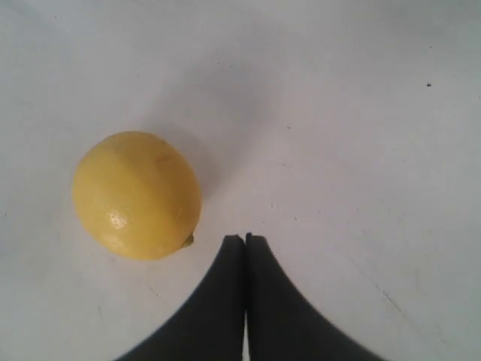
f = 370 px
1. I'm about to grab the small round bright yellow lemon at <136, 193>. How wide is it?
I'd say 5.6 centimeters.
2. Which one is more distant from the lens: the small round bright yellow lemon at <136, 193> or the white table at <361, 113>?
The white table is farther.
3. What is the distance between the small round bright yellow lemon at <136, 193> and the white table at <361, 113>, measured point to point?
Estimated: 16.6 centimeters.
